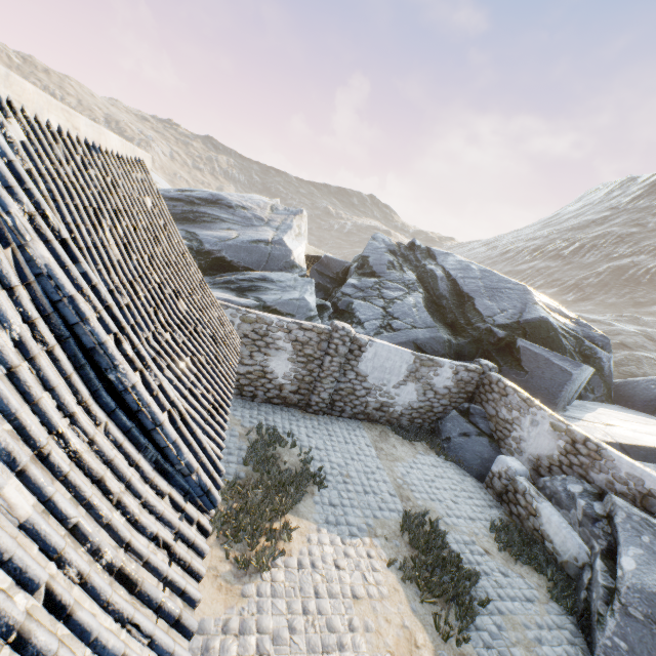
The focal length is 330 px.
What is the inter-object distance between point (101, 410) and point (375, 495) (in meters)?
7.59

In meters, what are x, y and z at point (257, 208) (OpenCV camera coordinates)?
(-4.90, -8.33, 22.89)

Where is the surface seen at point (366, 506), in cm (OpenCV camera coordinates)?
(93, 433, 794)

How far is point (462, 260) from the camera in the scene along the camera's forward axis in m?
18.8

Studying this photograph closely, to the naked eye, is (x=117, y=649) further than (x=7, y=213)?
No

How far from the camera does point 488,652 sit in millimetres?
5617

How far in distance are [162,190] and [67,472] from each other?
2854 cm

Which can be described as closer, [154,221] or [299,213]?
[154,221]

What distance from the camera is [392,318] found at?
1510 centimetres

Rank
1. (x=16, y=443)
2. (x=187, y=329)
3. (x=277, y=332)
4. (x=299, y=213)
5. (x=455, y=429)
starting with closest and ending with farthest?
(x=16, y=443), (x=187, y=329), (x=277, y=332), (x=455, y=429), (x=299, y=213)

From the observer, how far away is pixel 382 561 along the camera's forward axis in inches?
262

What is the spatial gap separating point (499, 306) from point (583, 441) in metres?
8.05

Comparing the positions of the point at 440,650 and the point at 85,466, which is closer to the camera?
the point at 85,466

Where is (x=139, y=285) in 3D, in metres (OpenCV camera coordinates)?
(-2.29, -0.52, 4.00)

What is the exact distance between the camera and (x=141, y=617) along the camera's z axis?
1.86m

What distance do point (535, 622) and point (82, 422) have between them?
28.9 ft

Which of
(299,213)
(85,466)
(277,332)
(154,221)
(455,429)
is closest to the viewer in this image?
(85,466)

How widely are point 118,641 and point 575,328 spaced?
1950cm

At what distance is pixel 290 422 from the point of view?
10328 mm

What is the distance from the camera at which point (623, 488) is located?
7879 mm

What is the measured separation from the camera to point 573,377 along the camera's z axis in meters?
12.3

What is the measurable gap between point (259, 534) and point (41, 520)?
18.3 ft

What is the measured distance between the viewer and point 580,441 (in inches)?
352
